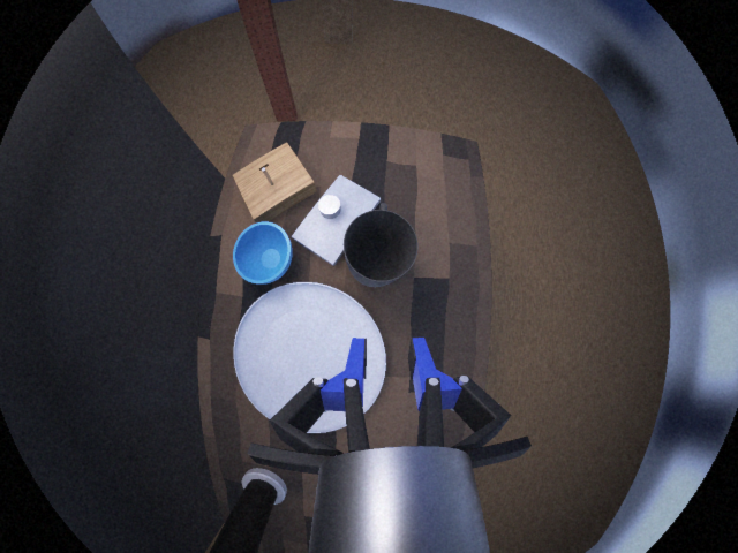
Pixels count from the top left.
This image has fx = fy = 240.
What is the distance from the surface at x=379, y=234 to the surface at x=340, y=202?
9.1 cm
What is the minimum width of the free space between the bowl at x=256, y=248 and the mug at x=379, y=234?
8.4 cm
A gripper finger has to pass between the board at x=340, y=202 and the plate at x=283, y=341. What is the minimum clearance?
3.4 cm
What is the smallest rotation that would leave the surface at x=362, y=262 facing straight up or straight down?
0 deg
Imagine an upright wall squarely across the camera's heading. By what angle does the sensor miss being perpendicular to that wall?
9 deg
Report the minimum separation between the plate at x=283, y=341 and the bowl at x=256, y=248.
1.2 cm
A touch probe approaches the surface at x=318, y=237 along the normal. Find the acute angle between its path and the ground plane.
90 deg
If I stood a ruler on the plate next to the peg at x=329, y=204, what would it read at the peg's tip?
2.0 cm
